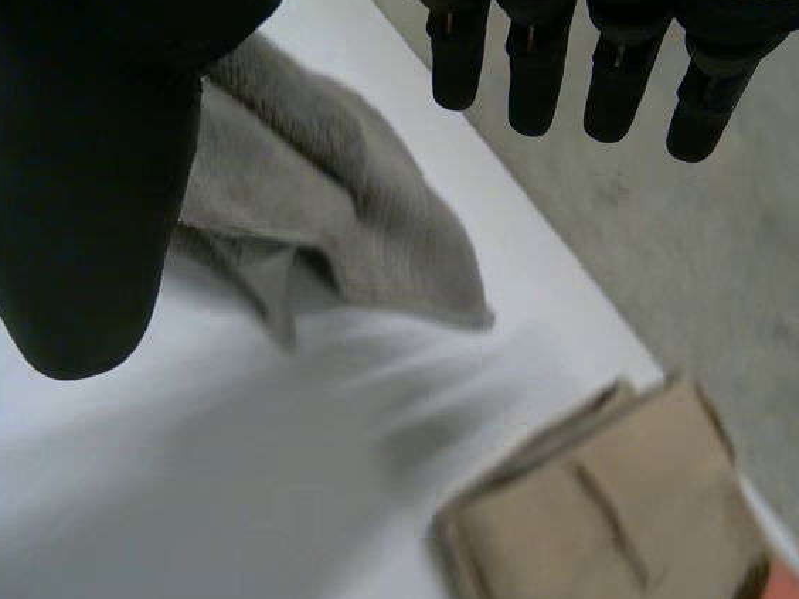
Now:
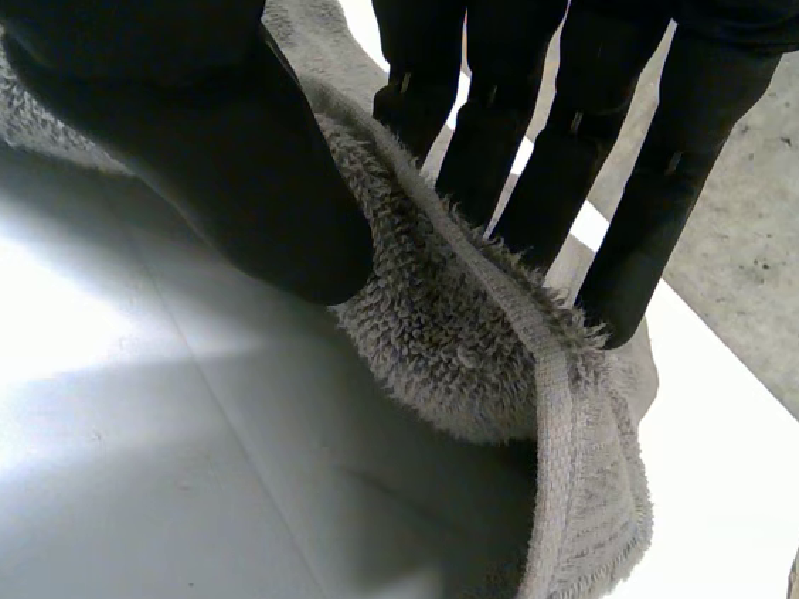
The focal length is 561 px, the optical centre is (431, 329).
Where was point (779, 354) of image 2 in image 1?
[628, 275]
